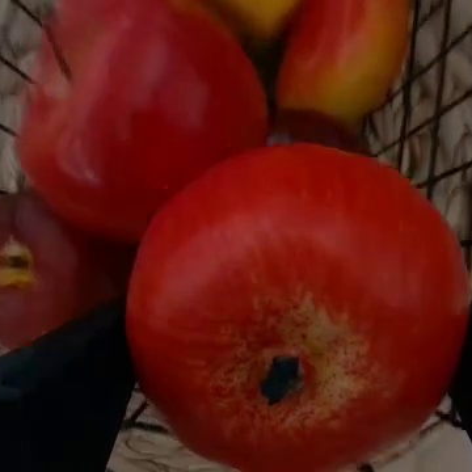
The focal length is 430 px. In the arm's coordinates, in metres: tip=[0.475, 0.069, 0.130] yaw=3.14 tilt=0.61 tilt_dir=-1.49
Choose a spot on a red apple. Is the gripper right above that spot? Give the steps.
Red apple: at (299, 304)
Where the gripper would land: (293, 314)
Offset right in the picture ≈ 0.000 m
Offset up in the picture ≈ -0.002 m
Picture right, in the arm's axes = (cos(yaw), sin(yaw)) = (cos(3.14), sin(3.14)) = (-1.000, 0.002)
Picture up, in the arm's axes = (-sin(yaw), cos(yaw)) = (-0.002, -1.000)
Move = offset right * picture right + offset up * picture up = 0.000 * (-1.000, 0.002) + (-0.002) * (-0.002, -1.000) = (0.000, 0.002) m
Goal = tip + move = (0.475, 0.069) + (0.000, 0.002) = (0.475, 0.071) m
Distance to move = sqrt(0.000^2 + 0.002^2) = 0.002 m
Lined up (within 0.02 m)? 0.002 < 0.02, so yes
